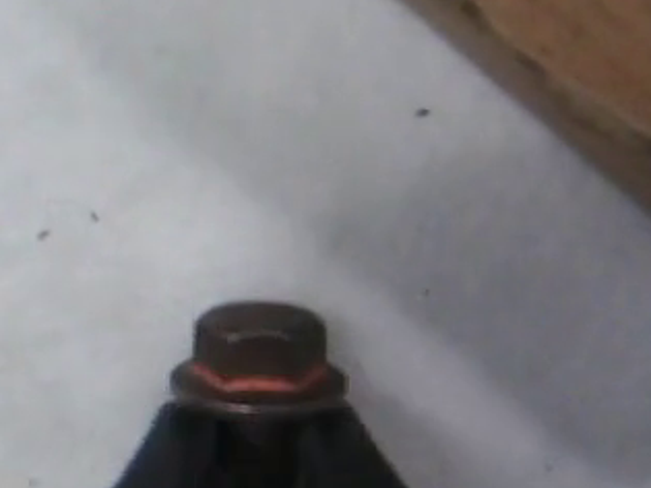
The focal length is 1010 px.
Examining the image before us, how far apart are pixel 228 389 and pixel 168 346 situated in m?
0.017

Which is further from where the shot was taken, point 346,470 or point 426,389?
point 426,389

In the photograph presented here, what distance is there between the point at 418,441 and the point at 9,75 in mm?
70

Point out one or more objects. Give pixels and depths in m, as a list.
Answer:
- bolt (257, 362): 0.117 m

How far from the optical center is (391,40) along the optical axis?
12.8cm

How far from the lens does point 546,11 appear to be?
127mm

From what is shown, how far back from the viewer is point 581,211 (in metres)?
0.133

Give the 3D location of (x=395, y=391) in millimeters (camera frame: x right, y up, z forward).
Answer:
(9, -19, 133)

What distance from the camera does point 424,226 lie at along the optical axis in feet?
0.429

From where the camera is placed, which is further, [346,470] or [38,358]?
[38,358]

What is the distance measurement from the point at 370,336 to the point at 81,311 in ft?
0.122

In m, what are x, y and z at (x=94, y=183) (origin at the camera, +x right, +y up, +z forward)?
(-0.029, 0.008, 0.125)

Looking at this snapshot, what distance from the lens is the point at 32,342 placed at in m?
0.127

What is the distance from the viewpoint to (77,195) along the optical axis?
0.125 metres

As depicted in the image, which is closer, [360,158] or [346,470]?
[346,470]

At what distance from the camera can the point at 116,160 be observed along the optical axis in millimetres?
125

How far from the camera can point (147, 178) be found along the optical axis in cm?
12.6
